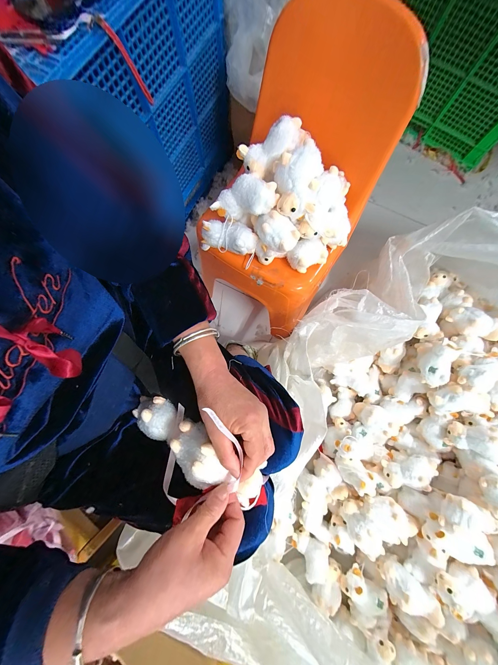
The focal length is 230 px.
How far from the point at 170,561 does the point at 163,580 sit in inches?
0.48

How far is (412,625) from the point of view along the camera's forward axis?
22.77 inches

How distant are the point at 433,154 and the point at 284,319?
42.00 inches

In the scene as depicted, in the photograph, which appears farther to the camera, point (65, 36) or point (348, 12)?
point (65, 36)

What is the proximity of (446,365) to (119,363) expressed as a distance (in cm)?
73.1

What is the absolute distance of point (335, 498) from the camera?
0.652 metres

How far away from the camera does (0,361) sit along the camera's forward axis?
0.642 feet

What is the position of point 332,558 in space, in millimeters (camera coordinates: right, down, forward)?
(231, 622, 648)

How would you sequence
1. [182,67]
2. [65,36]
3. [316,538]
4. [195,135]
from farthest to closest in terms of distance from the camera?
[195,135] → [316,538] → [182,67] → [65,36]

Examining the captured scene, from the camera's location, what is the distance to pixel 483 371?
549 millimetres

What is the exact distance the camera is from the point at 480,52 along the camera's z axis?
2.431ft

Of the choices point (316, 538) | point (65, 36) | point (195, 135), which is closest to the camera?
point (65, 36)

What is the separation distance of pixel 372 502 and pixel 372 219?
972 millimetres

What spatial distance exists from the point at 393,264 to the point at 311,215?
0.360 metres

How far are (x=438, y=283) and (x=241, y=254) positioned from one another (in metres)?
0.603

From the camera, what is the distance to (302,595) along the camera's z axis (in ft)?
1.715

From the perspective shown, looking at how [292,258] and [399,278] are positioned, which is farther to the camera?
[399,278]

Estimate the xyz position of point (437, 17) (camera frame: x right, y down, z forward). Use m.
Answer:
(0.223, -0.373, 0.273)

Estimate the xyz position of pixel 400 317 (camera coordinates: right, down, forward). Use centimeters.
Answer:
(35.0, -3.4, 53.9)

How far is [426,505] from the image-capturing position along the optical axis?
57.7cm

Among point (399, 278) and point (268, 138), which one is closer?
point (268, 138)

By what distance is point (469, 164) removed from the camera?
0.978 m

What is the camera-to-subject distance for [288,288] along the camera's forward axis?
529mm
